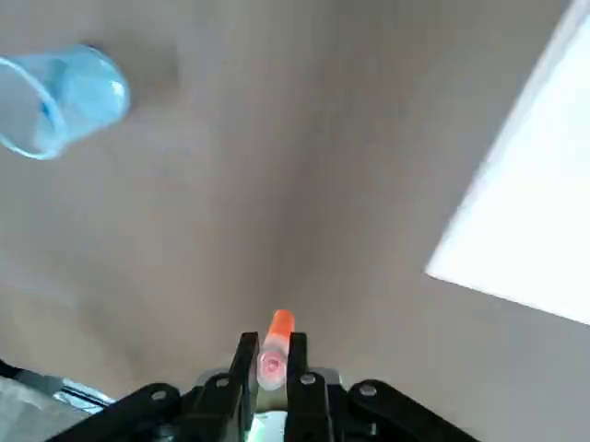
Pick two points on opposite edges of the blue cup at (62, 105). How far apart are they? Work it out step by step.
Physical span ≈ 8.5 cm
Edge pixels: (54, 51), (68, 143)
Span in pixels = √((68 - 54)² + (143 - 51)²) = 93 px
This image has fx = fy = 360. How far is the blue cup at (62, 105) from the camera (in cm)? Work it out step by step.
Depth = focal length × physical span / span in pixels = 360 × 8.5 / 93 = 32.9 cm
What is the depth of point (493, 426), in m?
0.530
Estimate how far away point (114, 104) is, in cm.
37.4
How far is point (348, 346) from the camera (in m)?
0.515
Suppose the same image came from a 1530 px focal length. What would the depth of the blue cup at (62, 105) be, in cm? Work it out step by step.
Depth = focal length × physical span / span in pixels = 1530 × 8.5 / 93 = 139.8 cm
